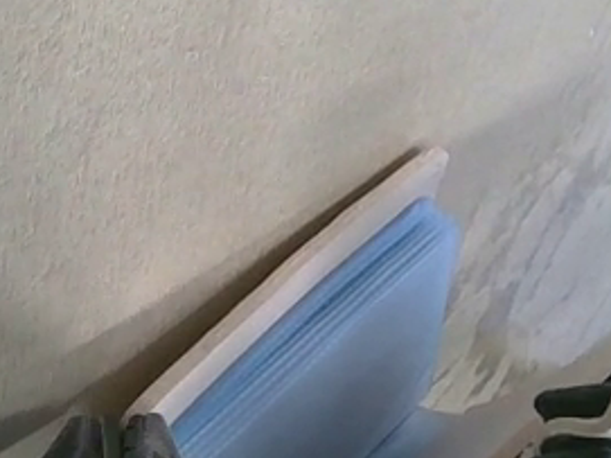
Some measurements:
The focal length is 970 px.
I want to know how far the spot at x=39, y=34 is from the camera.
about 0.12 m
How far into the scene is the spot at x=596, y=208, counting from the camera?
about 0.35 m
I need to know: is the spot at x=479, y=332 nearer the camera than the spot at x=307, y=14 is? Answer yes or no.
no
